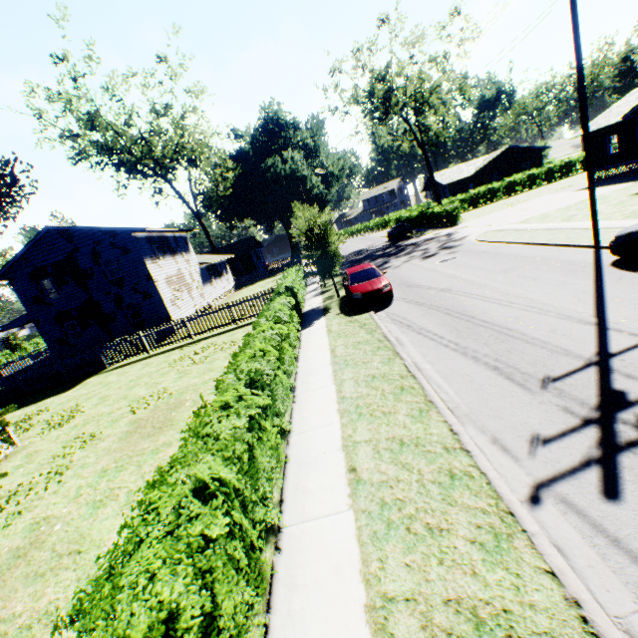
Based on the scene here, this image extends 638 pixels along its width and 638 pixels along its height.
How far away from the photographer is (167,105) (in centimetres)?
3453

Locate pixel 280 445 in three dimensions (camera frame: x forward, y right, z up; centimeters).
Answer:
(671, -81, -265)

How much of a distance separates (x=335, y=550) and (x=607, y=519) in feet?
10.4

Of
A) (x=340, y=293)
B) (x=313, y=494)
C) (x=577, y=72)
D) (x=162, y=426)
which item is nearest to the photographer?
(x=313, y=494)

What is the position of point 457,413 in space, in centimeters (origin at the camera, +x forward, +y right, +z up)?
(605, 262, -179)

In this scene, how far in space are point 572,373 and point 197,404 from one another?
10.0 metres

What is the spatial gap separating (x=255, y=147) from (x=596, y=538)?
6266cm

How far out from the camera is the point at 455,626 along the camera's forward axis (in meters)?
3.05

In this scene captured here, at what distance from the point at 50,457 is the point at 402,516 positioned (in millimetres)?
11730

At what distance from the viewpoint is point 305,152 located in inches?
2391

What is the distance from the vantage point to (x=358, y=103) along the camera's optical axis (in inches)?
1491

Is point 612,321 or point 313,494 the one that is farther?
point 612,321

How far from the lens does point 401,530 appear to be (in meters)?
4.11

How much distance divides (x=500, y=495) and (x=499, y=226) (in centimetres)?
2377

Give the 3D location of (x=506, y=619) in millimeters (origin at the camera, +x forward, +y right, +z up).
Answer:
(2975, 1752, -2803)

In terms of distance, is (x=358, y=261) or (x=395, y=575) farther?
(x=358, y=261)

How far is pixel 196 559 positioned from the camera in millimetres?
2855

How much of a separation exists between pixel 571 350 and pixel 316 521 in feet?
20.2

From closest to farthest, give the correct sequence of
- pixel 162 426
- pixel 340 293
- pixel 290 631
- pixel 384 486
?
pixel 290 631 → pixel 384 486 → pixel 162 426 → pixel 340 293

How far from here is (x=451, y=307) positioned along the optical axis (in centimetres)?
1134

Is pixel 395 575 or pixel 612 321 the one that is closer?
pixel 395 575

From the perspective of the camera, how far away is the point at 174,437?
8.85m

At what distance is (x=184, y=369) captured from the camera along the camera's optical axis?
15031mm
